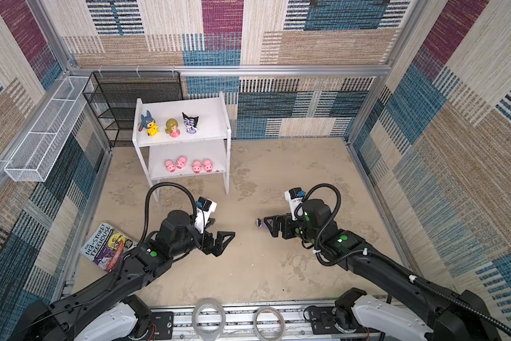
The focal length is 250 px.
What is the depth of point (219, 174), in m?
0.92
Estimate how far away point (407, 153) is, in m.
0.90
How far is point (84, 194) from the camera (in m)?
1.06
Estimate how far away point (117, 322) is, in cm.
58.3
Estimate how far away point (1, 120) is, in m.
0.67
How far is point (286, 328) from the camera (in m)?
0.74
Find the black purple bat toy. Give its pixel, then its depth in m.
(190, 122), 0.746 m
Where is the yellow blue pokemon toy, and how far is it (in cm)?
(148, 123), 75.0 cm
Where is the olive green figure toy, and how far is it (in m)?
(171, 124), 0.752 m
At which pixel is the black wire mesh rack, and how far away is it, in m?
(114, 96), 1.064 m
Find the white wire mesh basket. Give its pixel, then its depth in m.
(33, 159), 0.717 m
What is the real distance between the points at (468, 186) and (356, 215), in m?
0.37
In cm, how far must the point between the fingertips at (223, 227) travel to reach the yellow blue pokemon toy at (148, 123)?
38.7
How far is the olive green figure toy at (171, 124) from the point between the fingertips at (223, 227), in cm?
34.9
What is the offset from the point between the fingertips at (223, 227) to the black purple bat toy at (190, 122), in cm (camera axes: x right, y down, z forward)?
-9.8, -31.5, -3.3
